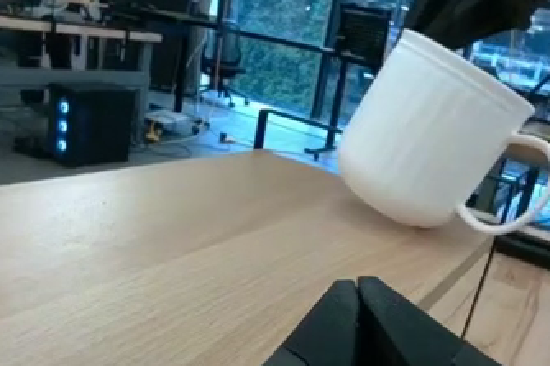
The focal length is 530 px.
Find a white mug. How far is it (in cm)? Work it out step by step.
Pixel: (439, 120)
Opposite edges: (409, 226), (498, 80)
Apparent span = sqrt((498 - 409)**2 + (226 - 80)**2) = 171 px
Real span ~ 8.8 cm
Distance from the camera = focal length * real span / apparent span = 530 * 8.8 / 171 = 27.3 cm
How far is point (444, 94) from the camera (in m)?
0.264
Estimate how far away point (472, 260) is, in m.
0.307
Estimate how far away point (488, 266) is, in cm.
70.6
